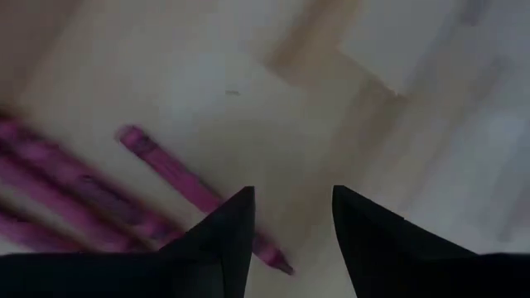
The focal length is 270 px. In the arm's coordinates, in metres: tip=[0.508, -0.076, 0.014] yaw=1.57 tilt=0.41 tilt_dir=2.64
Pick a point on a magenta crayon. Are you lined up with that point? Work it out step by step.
Magenta crayon: at (41, 153)
Going straight down, the gripper lands at: (286, 191)
Offset right in the image ≈ -0.095 m
Offset up in the image ≈ 0.017 m
Image right, in the arm's axes = (cos(yaw), sin(yaw)) = (cos(1.57), sin(1.57)) = (0.001, 1.000)
Image up, in the arm's axes = (-sin(yaw), cos(yaw)) = (-1.000, 0.001)
Move = offset right * image right + offset up * image up = -0.095 * (0.001, 1.000) + 0.017 * (-1.000, 0.001) = (-0.017, -0.095) m
Target = tip + move = (0.508, -0.076) + (-0.017, -0.095) = (0.491, -0.171) m
Distance to move = sqrt((-0.017)^2 + (-0.095)^2) = 0.097 m
Lined up (within 0.02 m)? 0.097 >= 0.02, so no
